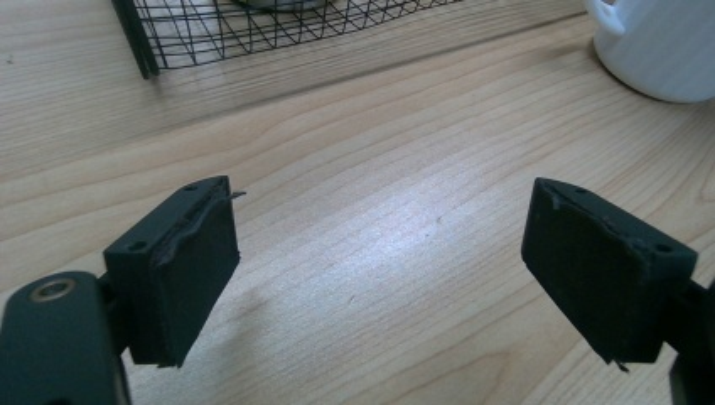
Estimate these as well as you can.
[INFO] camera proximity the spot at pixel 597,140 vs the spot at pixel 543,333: The spot at pixel 543,333.
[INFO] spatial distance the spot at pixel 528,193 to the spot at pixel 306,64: 12.8 cm.
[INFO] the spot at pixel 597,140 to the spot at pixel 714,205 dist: 6.1 cm.
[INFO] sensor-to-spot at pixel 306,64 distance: 19.2 cm.
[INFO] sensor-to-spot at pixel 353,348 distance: 12.2 cm.
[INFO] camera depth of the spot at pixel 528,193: 16.8 cm.
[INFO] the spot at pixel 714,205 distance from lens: 18.0 cm.
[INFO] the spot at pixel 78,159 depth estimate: 14.5 cm.
